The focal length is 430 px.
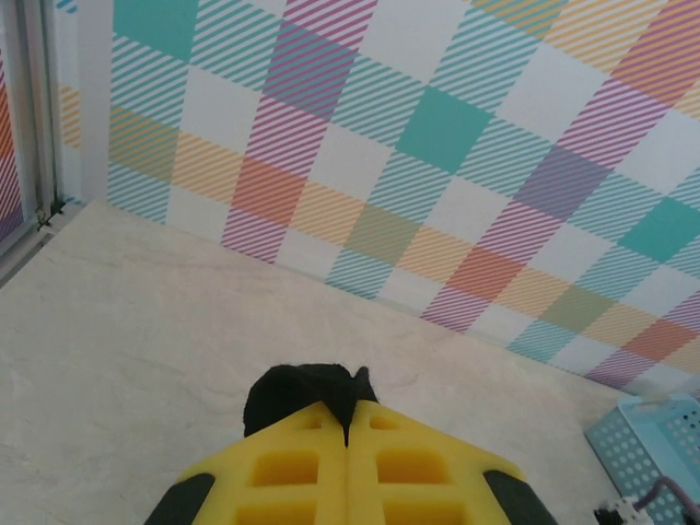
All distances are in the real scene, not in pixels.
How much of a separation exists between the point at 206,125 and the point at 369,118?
206mm

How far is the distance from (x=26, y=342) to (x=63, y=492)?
168mm

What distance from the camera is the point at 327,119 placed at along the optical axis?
525 mm

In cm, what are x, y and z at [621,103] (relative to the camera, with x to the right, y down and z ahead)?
(31.6, -18.3, 48.3)

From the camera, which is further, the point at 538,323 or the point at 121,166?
the point at 538,323

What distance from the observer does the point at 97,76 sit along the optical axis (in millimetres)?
513

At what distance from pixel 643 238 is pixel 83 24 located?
0.760 m

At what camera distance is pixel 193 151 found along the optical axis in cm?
56.8

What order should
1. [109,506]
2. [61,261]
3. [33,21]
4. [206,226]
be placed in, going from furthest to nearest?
[206,226]
[61,261]
[33,21]
[109,506]

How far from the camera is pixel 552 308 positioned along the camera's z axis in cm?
69.8

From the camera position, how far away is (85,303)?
513 mm

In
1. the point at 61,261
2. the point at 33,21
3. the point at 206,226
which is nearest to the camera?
the point at 33,21

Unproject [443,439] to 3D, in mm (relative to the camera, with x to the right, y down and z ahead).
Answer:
(17, 30, 73)

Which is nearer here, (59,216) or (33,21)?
(33,21)

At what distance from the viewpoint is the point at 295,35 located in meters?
0.467

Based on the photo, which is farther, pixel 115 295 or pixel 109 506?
pixel 115 295

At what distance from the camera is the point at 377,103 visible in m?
0.507

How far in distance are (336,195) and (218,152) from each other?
0.166 metres

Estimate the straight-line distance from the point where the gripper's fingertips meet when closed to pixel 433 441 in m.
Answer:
0.025

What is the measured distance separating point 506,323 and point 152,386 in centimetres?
55.2

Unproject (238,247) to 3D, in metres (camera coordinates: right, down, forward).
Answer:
(-0.163, -0.025, 0.667)

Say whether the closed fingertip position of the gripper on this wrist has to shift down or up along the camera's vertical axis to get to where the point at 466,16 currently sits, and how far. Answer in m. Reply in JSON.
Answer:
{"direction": "up", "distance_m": 0.292}

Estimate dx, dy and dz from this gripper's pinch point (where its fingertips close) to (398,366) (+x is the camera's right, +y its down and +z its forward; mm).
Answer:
(80, 116, 538)

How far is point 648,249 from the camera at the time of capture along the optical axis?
610 millimetres

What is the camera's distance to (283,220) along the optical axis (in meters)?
0.628

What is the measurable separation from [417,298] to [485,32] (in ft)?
1.297

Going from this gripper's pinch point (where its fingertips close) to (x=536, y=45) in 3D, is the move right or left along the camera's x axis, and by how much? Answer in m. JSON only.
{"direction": "right", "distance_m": 0.205}
